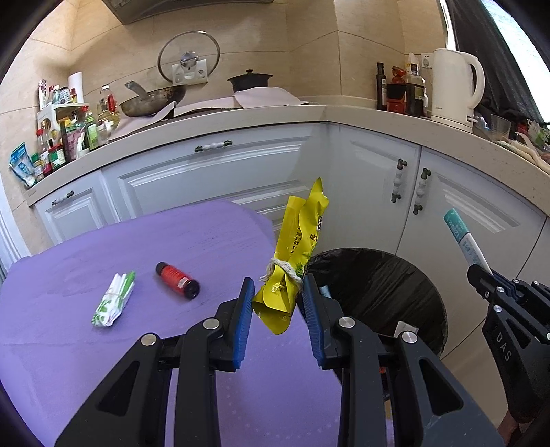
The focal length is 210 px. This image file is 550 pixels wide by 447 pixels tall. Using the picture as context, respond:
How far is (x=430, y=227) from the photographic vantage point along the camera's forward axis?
42.0 cm

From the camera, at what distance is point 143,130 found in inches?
19.07

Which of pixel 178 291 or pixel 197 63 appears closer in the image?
pixel 178 291

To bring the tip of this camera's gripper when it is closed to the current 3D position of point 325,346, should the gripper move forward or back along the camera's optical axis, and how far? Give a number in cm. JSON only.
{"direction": "back", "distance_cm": 6.3}

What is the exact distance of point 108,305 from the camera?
0.168 metres

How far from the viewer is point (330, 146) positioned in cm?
73.0

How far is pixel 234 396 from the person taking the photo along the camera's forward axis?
0.126 m

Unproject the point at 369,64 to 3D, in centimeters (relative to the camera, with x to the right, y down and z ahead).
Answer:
(40.0, -73.2, 64.1)

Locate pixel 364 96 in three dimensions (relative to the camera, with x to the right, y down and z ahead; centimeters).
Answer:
(37.8, -59.1, 72.8)

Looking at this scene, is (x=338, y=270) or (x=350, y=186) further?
(x=350, y=186)

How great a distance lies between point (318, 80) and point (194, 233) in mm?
916

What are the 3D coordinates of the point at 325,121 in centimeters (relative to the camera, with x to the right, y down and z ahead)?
(17.1, -39.6, 67.8)

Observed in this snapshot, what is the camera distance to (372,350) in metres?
0.058

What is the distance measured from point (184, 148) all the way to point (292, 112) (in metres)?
0.364

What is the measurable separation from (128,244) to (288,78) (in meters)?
1.214

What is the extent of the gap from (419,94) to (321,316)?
880mm

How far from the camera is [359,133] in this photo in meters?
0.569

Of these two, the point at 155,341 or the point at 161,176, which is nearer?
the point at 155,341

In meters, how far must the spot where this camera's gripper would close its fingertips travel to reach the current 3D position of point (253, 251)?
0.152

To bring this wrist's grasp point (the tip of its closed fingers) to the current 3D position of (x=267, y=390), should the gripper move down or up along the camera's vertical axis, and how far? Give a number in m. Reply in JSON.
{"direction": "down", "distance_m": 0.090}

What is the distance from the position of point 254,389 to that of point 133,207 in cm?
69.5

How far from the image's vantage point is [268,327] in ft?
0.355

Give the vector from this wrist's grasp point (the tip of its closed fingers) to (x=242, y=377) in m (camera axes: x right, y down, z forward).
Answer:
(-0.029, 0.085, 0.011)

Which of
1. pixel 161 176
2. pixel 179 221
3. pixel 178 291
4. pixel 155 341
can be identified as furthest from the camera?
pixel 161 176

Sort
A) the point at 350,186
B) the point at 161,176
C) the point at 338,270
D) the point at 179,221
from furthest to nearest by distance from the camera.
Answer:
the point at 350,186 → the point at 161,176 → the point at 338,270 → the point at 179,221

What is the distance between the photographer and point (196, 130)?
541 millimetres

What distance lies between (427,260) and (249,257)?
464 millimetres
